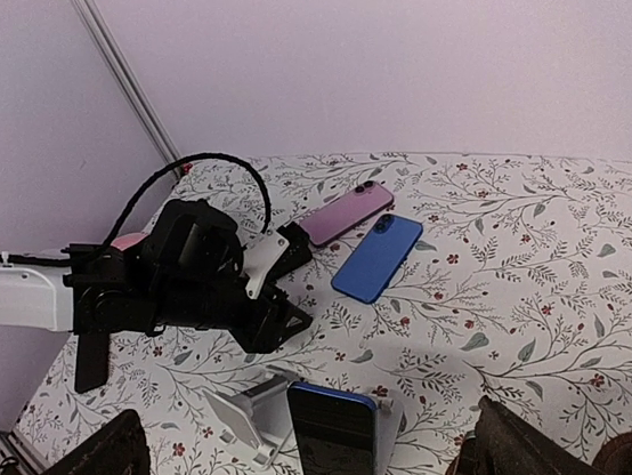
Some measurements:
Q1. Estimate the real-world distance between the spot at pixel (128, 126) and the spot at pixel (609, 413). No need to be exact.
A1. 97 centimeters

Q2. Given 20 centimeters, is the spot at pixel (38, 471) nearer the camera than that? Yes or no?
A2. no

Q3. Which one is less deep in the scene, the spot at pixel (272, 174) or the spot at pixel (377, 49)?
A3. the spot at pixel (377, 49)

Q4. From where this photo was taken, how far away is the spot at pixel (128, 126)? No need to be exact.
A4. 78 centimeters

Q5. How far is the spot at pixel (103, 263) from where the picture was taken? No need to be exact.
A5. 30 centimeters

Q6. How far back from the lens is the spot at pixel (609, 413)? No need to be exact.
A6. 29 centimeters

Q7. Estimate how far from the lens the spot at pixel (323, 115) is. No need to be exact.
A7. 68 centimeters

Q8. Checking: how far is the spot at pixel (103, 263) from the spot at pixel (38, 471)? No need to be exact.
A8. 46 centimeters

